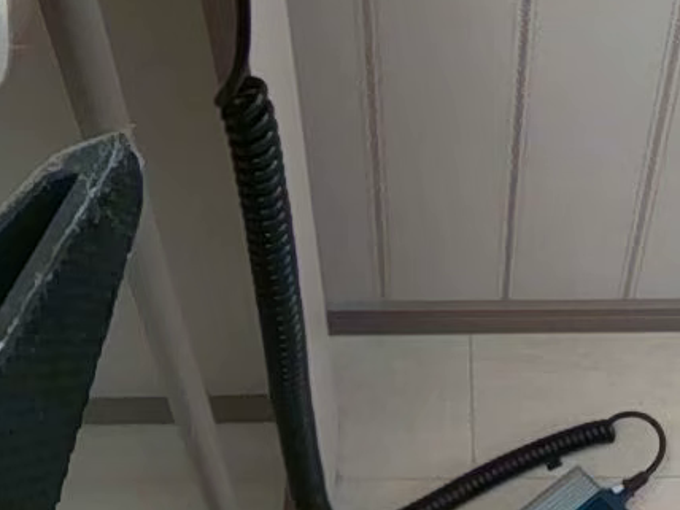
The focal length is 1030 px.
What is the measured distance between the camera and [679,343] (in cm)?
102.7

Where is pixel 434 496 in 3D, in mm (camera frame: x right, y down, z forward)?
(89, 219, 935)

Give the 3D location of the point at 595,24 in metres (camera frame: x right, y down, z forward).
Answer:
(0.205, -0.184, 0.793)

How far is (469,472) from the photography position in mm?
963

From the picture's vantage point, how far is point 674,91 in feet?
2.738

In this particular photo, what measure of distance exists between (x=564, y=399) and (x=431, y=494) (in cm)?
17.0

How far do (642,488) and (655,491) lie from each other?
0.012m

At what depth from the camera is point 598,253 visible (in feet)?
3.328

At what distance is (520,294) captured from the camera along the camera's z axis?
1080mm

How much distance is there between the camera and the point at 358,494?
97.1cm

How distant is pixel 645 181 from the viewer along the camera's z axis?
3.048 ft

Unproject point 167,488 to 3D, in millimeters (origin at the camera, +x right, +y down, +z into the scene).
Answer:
(-158, 219, 993)

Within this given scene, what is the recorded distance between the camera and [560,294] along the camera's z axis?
42.26 inches

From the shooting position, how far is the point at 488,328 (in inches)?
42.38
